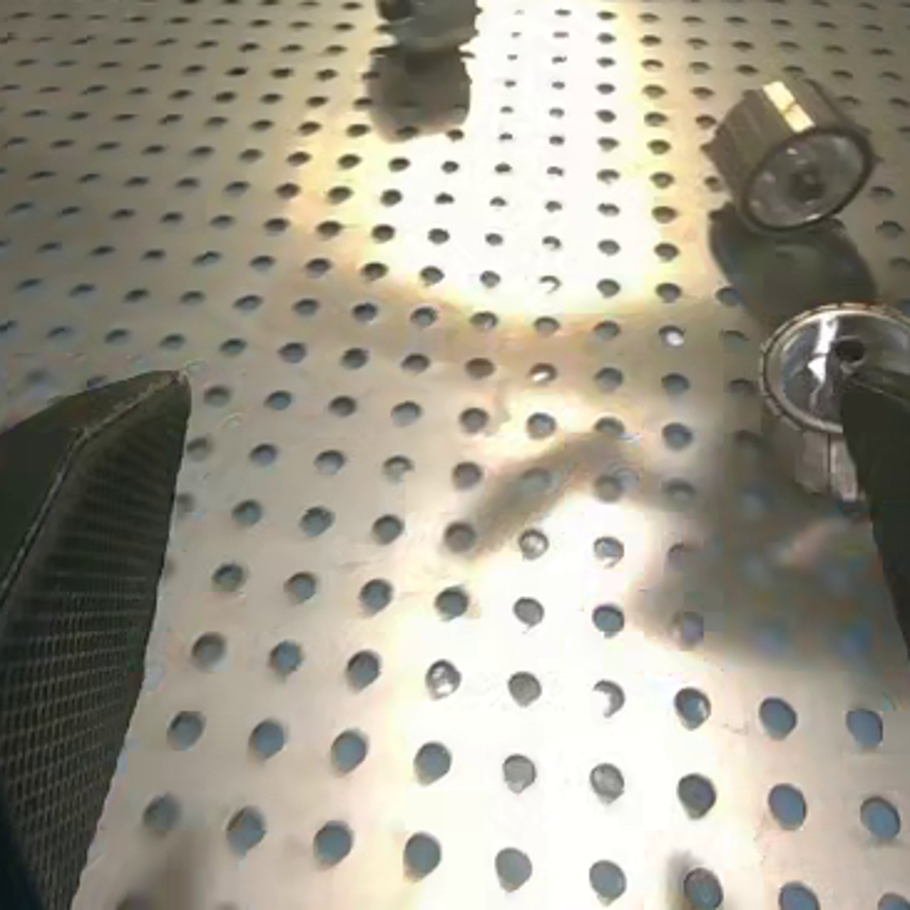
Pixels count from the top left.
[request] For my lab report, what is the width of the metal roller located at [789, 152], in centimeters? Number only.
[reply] 3.7
